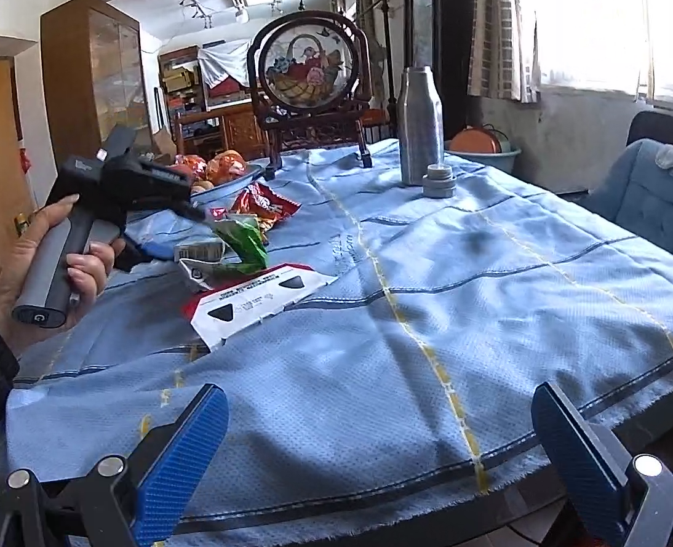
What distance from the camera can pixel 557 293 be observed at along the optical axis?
25.1 cm

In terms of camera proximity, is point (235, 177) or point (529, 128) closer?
point (235, 177)

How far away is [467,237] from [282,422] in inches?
10.87

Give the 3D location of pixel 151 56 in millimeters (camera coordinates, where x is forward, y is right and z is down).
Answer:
(3848, -2450, -2749)

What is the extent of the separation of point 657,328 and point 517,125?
163.8cm

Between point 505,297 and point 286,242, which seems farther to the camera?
point 286,242

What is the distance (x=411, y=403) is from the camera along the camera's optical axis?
172 millimetres

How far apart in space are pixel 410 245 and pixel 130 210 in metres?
0.267

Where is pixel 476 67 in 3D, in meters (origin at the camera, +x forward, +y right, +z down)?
(1.318, 0.552, -0.856)

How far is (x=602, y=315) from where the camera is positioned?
0.660ft

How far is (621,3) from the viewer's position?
2.331 feet

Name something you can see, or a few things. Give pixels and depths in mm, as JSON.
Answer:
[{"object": "chair", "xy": [663, 194], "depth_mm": 702}, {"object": "table", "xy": [503, 305], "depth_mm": 253}]

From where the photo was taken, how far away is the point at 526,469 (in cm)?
14.7

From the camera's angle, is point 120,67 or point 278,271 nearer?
point 278,271

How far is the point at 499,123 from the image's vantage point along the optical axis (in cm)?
164.6

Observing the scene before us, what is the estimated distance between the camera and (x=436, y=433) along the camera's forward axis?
156 mm

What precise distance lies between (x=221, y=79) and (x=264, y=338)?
17.591ft

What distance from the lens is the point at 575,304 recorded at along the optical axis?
0.222 m
